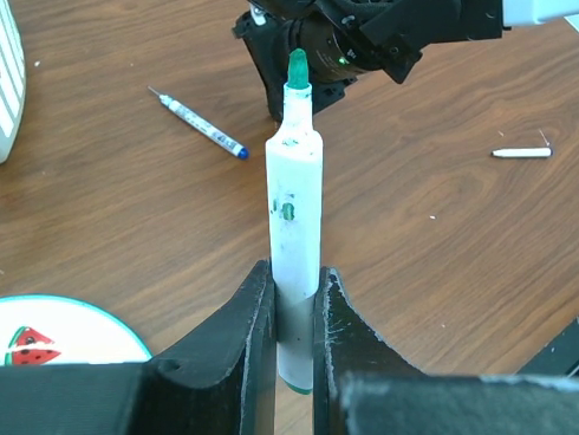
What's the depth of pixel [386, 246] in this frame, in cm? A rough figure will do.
roughly 44 cm
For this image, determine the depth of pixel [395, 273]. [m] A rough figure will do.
roughly 0.43 m
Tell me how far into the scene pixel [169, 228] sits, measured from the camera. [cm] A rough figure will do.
roughly 41 cm
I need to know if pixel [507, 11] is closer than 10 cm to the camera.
no
